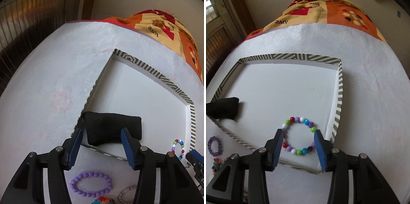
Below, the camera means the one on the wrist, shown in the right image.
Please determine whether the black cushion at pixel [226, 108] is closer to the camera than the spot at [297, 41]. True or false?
true

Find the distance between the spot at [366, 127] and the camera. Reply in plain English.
The spot at [366, 127] has a depth from the camera of 15.6 cm.

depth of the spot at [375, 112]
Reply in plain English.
From where the picture was taken, the spot at [375, 112] is about 16.9 cm away.

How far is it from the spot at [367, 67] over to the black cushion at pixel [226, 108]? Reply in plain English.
The 3D distance between the spot at [367, 67] and the black cushion at pixel [226, 108] comes to 38.1 cm.

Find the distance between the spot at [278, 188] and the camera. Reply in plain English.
The spot at [278, 188] sits 11.1 cm from the camera.

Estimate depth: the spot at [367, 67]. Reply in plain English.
The distance from the camera to the spot at [367, 67] is 22.1 cm.

